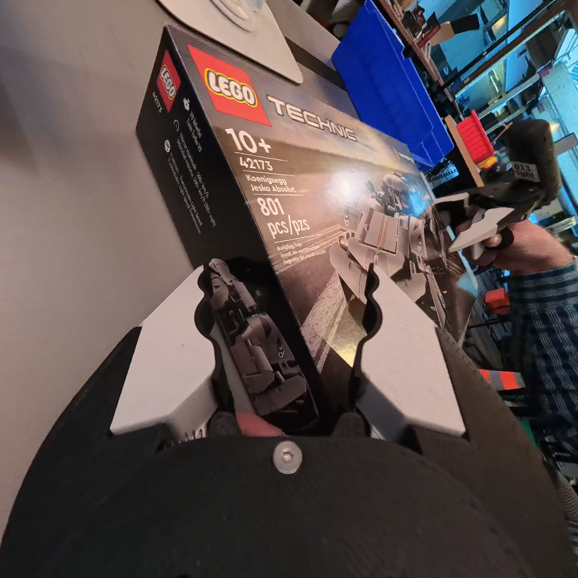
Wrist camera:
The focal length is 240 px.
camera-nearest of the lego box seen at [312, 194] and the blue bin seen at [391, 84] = lego box
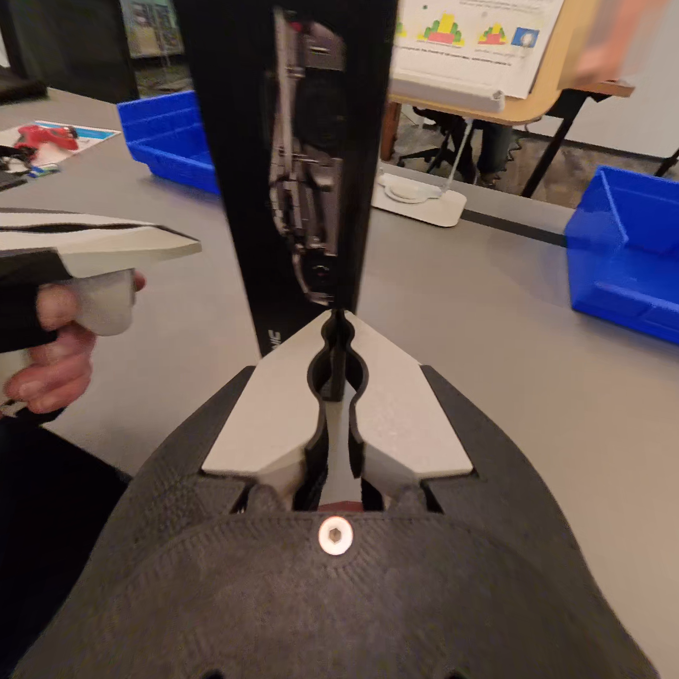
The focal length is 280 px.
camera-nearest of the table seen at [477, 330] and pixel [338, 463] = pixel [338, 463]
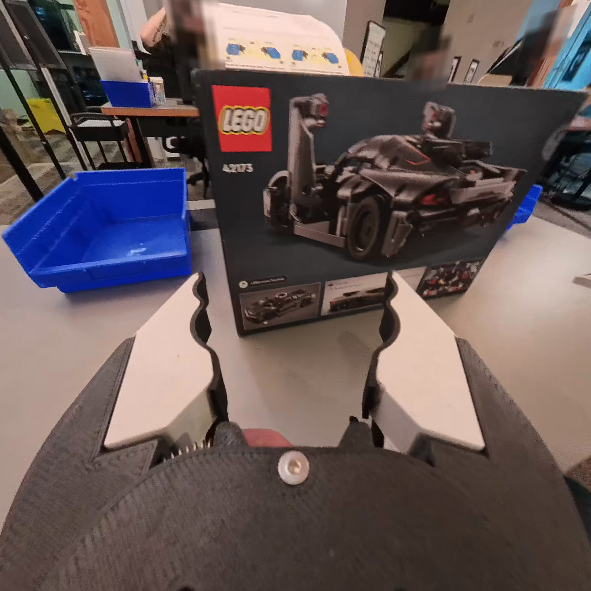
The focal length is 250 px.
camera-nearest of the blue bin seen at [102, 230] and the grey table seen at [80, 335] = grey table
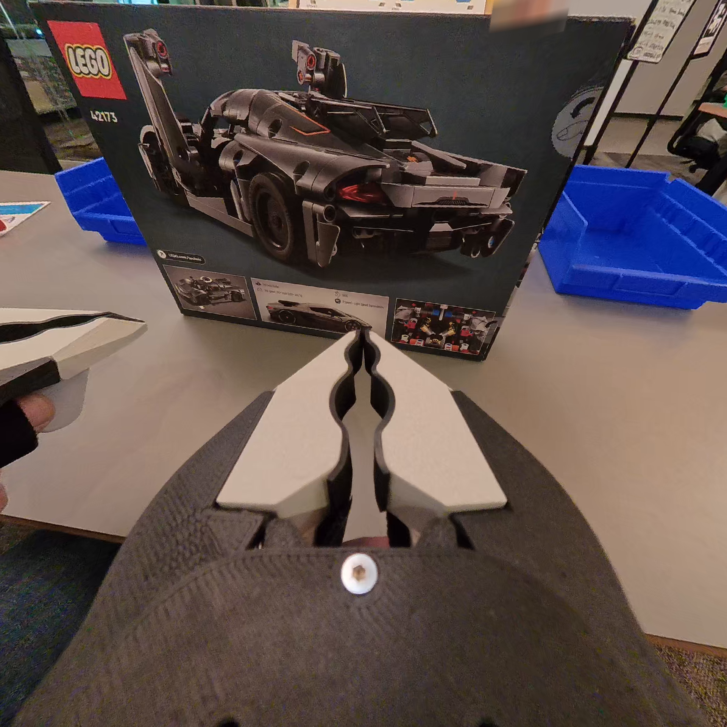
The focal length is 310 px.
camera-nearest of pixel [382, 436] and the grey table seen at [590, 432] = pixel [382, 436]
